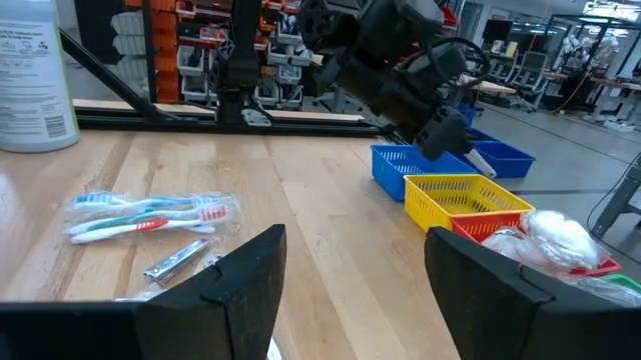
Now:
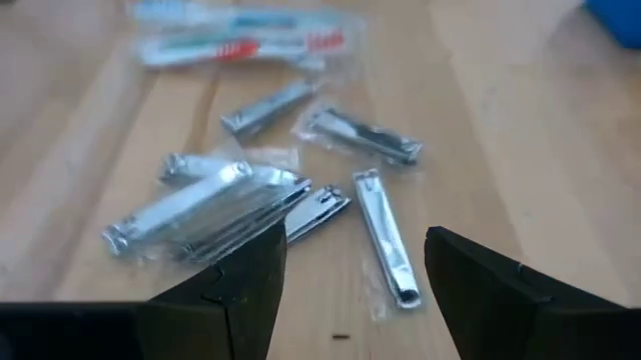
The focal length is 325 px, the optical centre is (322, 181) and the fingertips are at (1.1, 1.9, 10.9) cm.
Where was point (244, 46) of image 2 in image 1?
[157, 221]
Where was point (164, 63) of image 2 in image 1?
[94, 237]
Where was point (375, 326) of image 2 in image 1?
out of view
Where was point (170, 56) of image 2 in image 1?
[99, 232]
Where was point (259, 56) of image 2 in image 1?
[168, 227]
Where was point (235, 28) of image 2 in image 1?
[149, 210]
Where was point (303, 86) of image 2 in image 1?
[201, 243]
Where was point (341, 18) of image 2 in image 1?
[223, 199]
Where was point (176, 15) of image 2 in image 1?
[103, 205]
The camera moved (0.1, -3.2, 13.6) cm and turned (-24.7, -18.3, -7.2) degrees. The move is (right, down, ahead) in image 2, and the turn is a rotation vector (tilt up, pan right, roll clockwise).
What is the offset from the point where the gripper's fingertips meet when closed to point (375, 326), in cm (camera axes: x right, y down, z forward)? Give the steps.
In image 1: out of view, so can't triangulate
Depth by eye ≈ 14.7 cm
Right of the camera = (x - centre x) × depth / focal length = (375 - 322) × 14.7 / 325 = 2.4 cm
Down from the camera = (y - centre y) × depth / focal length = (326 - 181) × 14.7 / 325 = 6.6 cm
Offset = (right, down, depth) - fingertips = (2.4, 6.6, 14.7) - (1.1, 1.9, 10.9) = (1.3, 4.7, 3.8) cm
Between the fingers? no
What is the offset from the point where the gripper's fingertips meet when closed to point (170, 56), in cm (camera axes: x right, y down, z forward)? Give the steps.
In image 1: (99, 232)
Lens distortion: small
Without the rotation = (99, 232) rotated by (24.7, 18.3, 7.2) degrees = (227, 71)
Parallax in x = 227 - 170 = 57 px
Pixels from centre = 227 - 322 = -95 px
Depth = (focal length × move right - pixels from centre × move ahead) / parallax = (325 × 0.1 - (-95) × 13.6) / 57 = (32.5 - (-1292)) / 57 = 1324.5 / 57 = 23.2 cm
Right of the camera = (x - centre x) × depth / focal length = (170 - 322) × 23.2 / 325 = -10.9 cm
Down from the camera = (y - centre y) × depth / focal length = (56 - 181) × 23.2 / 325 = -8.9 cm
Offset = (right, down, depth) - fingertips = (-10.9, -8.9, 23.2) - (1.1, 1.9, 10.9) = (-12.0, -10.8, 12.3) cm
Between the fingers? no
